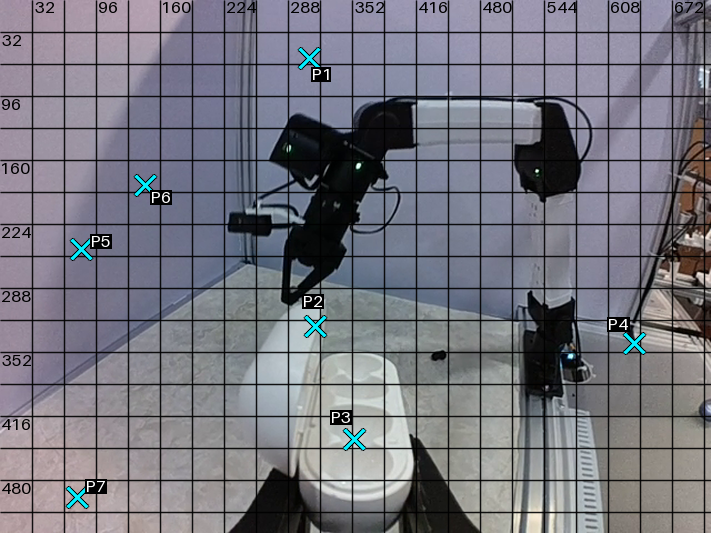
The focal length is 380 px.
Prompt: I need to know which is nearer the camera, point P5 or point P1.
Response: point P5

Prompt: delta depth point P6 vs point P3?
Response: approximately 589 mm

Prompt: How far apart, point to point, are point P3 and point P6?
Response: approximately 744 mm

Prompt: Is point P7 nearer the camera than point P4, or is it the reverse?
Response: point P7

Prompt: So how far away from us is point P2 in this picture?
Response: approximately 96 mm

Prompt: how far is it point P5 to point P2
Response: approximately 649 mm

